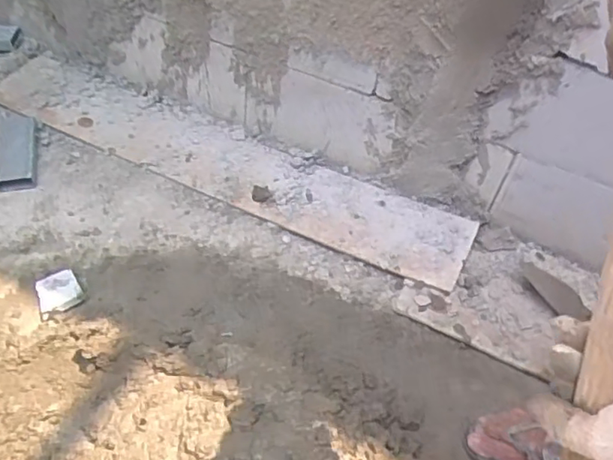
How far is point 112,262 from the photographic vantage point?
1.109m

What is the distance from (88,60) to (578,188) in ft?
3.713

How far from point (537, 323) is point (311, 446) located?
20.65 inches

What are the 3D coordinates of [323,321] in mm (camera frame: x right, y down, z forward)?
(30, 170, 1094)

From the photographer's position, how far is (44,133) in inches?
51.29

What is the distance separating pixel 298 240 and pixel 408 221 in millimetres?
238

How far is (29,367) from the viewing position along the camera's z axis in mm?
916

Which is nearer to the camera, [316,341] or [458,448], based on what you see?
[458,448]

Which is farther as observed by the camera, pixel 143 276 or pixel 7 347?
pixel 143 276

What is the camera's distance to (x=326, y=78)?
1208mm

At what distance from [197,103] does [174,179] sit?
0.710ft

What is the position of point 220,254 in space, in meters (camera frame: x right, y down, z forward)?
(-0.172, 0.049, 1.169)

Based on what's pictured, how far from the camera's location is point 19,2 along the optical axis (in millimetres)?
1389

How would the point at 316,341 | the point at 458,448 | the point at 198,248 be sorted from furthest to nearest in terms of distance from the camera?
the point at 198,248
the point at 316,341
the point at 458,448

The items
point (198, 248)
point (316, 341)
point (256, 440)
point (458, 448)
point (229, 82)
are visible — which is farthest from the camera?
point (229, 82)

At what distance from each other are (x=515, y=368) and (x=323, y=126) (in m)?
0.622

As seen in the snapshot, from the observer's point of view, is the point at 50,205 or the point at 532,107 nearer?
the point at 532,107

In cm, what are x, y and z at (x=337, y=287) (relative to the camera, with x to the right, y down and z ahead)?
(5.9, 11.2, 114.5)

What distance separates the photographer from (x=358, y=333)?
3.560 feet

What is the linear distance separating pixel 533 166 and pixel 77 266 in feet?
2.915

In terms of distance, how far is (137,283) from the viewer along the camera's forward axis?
108.8cm

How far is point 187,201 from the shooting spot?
1.228 meters

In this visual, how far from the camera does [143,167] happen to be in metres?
1.273
